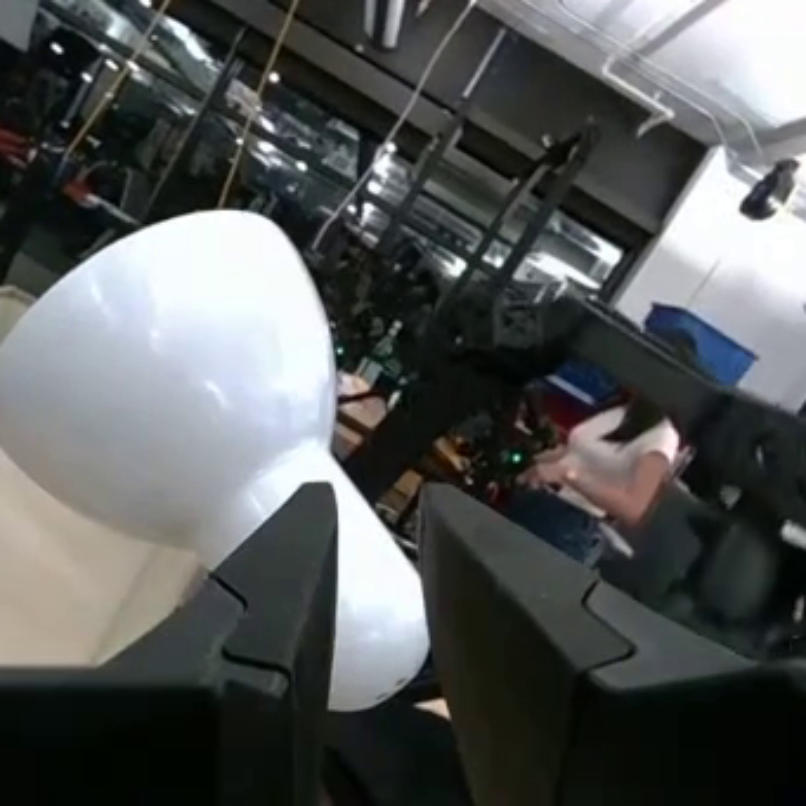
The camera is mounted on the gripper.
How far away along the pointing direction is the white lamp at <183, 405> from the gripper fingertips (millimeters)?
122 mm

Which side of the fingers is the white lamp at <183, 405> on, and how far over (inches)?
2 in left

